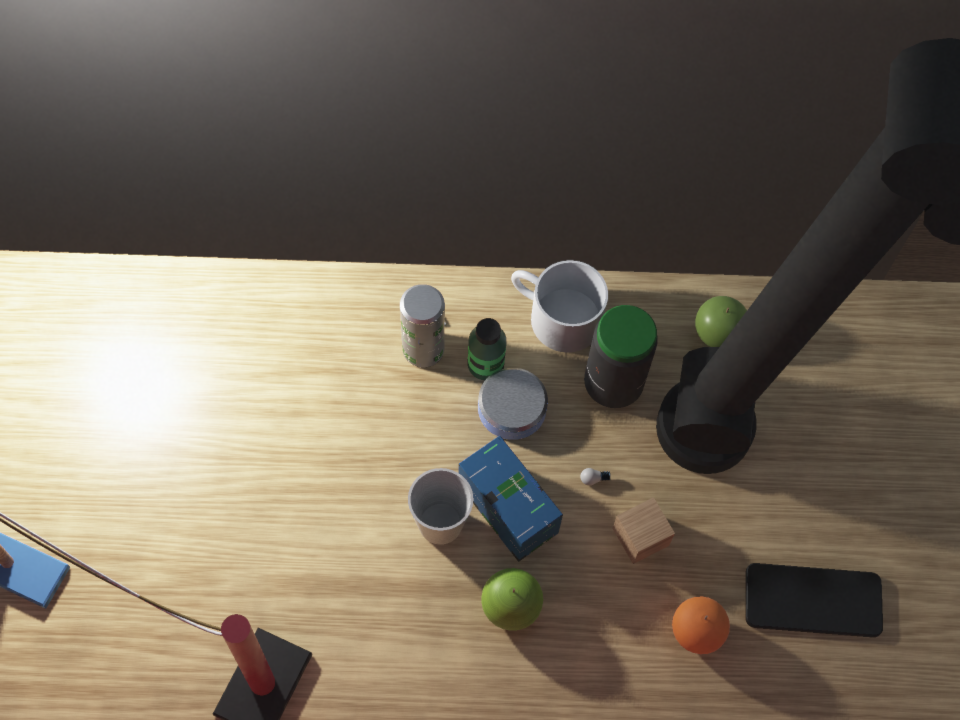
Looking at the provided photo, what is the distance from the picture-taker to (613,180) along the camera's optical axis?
2.288m

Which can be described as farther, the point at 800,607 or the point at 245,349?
the point at 245,349

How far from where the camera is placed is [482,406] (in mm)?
1844

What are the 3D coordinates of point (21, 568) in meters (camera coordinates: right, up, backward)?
(-0.534, -0.243, -1.767)

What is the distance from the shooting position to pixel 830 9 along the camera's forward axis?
6.224 ft

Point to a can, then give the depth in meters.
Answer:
(422, 325), 1.784 meters

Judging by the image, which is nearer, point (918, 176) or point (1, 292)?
point (918, 176)

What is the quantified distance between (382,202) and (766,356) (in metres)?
0.936

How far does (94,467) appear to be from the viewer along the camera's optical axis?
1.836 meters

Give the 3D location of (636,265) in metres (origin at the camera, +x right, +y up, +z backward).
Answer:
(0.262, 0.158, -2.537)

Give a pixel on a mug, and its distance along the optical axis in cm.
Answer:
[565,304], 193.7 cm

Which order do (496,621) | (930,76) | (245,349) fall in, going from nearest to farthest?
(930,76) → (496,621) → (245,349)

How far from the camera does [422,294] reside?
5.882 ft

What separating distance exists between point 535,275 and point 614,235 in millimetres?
589

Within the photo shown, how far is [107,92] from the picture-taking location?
210.5cm

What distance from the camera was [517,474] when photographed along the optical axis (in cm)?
176.8

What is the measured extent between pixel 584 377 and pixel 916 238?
1390 millimetres

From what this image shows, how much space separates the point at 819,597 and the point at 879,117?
2.355 ft

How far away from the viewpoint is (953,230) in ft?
4.362
